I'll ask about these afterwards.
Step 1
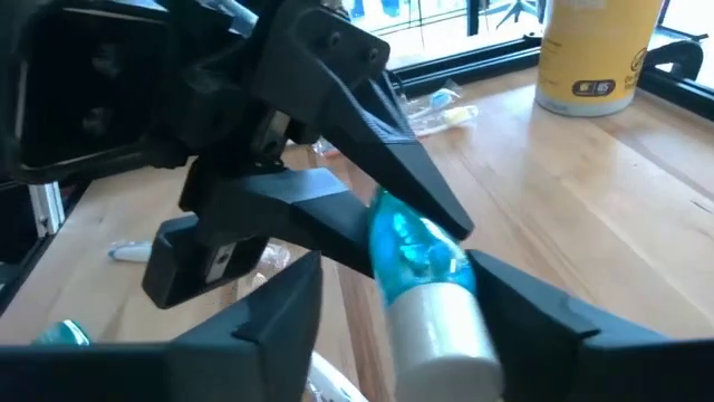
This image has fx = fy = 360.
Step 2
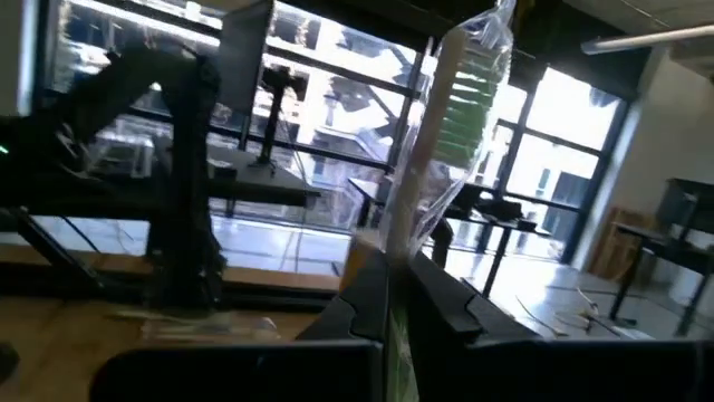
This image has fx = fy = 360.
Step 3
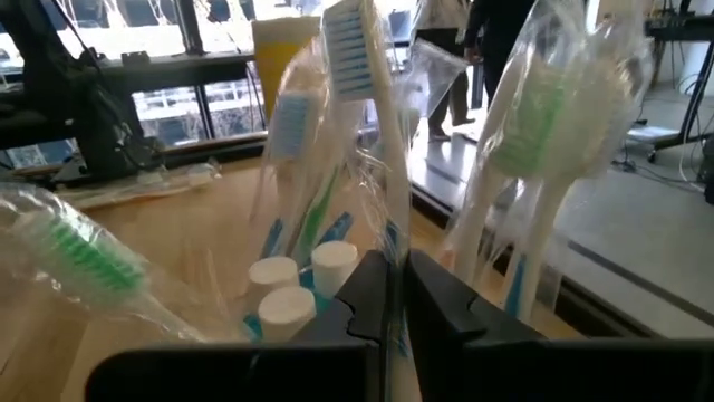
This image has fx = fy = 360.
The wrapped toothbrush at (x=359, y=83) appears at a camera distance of four inches.
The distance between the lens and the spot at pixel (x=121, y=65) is thirty-three inches.
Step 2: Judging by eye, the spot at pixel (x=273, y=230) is one hundred thirty-seven inches from the camera.
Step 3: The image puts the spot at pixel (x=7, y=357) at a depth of ten inches.
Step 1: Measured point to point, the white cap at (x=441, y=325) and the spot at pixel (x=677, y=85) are twenty inches apart.
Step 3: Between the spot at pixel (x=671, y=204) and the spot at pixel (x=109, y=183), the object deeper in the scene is the spot at pixel (x=671, y=204).
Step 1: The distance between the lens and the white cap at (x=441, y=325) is three inches.
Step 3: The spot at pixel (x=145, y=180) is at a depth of twenty-one inches.
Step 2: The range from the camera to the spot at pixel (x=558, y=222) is one hundred eighty-four inches.
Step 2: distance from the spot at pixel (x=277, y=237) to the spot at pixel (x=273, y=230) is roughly six inches
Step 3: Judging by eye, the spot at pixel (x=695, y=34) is ninety-two inches from the camera.
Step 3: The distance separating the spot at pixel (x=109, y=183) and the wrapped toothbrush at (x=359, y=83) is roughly twenty-two inches.
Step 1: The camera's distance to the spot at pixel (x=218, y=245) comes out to five inches.
